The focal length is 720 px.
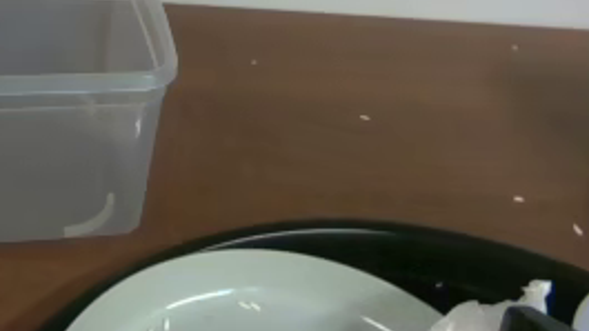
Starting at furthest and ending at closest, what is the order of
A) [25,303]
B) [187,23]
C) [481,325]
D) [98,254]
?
[187,23], [98,254], [25,303], [481,325]

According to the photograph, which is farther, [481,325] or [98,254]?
[98,254]

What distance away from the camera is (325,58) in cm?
56.6

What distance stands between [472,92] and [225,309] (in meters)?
0.31

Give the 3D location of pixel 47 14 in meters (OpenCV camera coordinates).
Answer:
(-0.157, -0.096, 0.438)

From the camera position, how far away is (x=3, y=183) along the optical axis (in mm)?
310

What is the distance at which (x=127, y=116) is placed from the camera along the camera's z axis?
308 mm

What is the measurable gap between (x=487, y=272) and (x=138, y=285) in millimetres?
171

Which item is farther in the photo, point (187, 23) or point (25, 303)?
point (187, 23)

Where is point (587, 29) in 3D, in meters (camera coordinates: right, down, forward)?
(0.258, -0.124, 0.701)

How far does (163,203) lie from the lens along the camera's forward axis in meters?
0.39

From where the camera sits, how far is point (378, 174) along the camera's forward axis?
0.45 meters

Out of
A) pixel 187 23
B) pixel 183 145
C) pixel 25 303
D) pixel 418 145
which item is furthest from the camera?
pixel 187 23

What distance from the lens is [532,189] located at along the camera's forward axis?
0.47 m

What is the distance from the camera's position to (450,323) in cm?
29.4

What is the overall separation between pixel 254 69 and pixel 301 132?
8.2cm

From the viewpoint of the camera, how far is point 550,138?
52.5cm

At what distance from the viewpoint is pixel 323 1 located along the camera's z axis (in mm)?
632

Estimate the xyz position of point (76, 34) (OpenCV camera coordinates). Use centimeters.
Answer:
(-14.1, -8.5, 45.1)

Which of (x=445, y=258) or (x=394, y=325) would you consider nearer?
(x=394, y=325)

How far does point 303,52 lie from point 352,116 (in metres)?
0.09

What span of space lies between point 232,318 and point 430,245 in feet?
0.36

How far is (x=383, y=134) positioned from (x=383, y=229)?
0.13m
